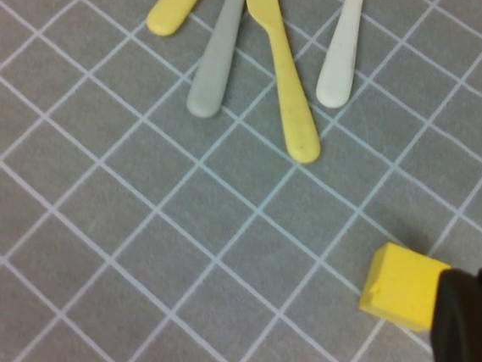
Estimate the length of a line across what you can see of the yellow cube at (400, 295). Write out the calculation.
Real size ≈ 4.0 cm
Opposite edges: (391, 321), (416, 253)
Apparent size = √((416 - 391)² + (321 - 253)²) = 72 px
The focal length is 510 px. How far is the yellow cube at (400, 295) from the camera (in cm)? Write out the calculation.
Distance from the camera = focal length · real size / apparent size = 510 · 4.0 / 72 = 28.3 cm
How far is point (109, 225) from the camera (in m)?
0.309
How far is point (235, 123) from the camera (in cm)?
33.3
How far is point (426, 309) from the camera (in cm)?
27.1
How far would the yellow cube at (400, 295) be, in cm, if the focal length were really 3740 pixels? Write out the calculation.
Distance from the camera = focal length · real size / apparent size = 3740 · 4.0 / 72 = 207.8 cm
